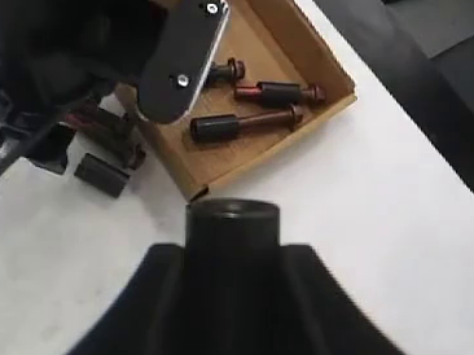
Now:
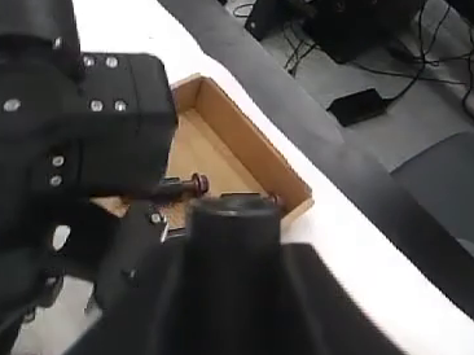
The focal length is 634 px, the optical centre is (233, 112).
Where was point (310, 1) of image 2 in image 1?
out of view
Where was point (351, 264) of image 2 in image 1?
[387, 164]
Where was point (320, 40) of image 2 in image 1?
out of view
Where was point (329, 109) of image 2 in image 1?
out of view
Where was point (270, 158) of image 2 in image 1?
[312, 47]
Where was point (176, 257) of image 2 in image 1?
on the gripper
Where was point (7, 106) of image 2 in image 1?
moved
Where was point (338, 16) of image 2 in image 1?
out of view
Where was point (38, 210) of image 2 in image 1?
moved
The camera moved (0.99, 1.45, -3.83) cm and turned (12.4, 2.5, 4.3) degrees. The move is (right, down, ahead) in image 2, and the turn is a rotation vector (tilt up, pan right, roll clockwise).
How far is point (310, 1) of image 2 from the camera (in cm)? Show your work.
In image 1: out of view, so can't triangulate
Estimated depth: about 181.9 cm
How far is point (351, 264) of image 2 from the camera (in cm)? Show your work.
In image 1: (387, 164)
Lens distortion: small
With the camera's turn undone = (387, 164) rotated by (-12.4, -2.5, -4.3) degrees = (372, 294)
Disparity in y = 294 - 264 = 30 px
Pixels from centre = 294 - 112 = 182 px
Depth = (focal length * move down - pixels from centre * move ahead) / disparity = (634 * 1.45 - 182 * (-3.83)) / 30 = (919.3 - (-697.06)) / 30 = 1616.36 / 30 = 53.9 cm
